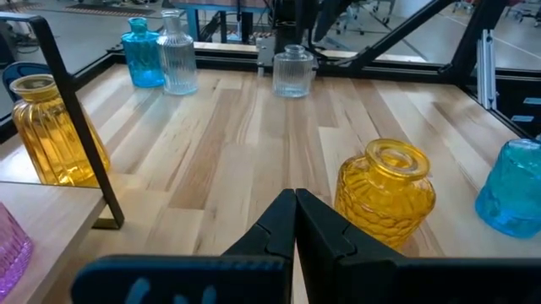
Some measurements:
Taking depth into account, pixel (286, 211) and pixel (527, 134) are 0.529 metres apart.
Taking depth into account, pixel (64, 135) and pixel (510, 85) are 0.764 metres apart.
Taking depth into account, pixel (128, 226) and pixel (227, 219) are 0.092 metres apart.
